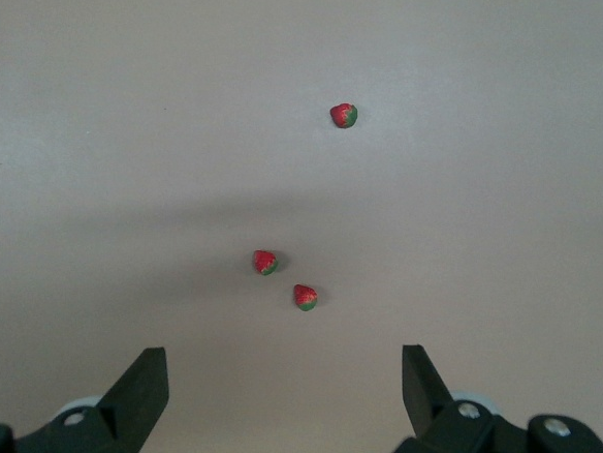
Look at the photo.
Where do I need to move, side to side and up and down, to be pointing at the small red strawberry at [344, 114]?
Right by 58 mm, up by 138 mm.
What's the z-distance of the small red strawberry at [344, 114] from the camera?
Approx. 532 mm.
